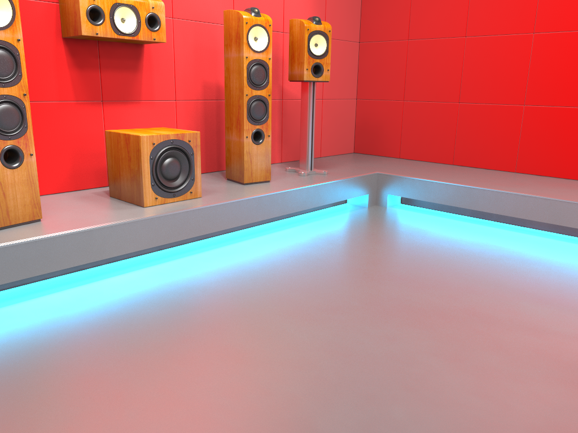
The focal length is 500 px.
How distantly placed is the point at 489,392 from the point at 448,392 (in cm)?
12

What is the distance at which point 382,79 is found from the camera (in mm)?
4434

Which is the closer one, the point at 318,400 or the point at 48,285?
the point at 318,400

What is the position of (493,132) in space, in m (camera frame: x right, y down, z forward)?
(1.57, -0.65, 3.86)

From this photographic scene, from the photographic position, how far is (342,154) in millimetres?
4642

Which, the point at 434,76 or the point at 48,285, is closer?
the point at 48,285

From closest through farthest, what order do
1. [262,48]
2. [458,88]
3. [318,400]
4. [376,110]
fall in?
1. [318,400]
2. [262,48]
3. [458,88]
4. [376,110]

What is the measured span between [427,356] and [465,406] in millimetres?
266

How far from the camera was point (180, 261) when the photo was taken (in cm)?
248

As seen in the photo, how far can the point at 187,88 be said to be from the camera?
3285 millimetres

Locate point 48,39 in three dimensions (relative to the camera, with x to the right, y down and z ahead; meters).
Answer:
(-1.25, -0.92, 2.61)

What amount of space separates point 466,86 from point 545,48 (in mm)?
607

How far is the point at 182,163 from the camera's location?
2639 millimetres

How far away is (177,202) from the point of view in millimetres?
2641

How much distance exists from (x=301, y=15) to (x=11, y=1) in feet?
7.86

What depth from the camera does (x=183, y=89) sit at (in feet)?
10.7

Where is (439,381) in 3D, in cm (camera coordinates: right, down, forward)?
(45, 50, 150)

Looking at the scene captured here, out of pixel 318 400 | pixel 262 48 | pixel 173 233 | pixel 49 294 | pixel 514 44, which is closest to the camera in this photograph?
pixel 318 400

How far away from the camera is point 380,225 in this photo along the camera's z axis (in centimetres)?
321

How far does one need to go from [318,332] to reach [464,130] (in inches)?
110

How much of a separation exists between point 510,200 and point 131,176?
2.23m

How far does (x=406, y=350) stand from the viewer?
1677 millimetres

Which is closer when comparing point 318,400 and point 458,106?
point 318,400
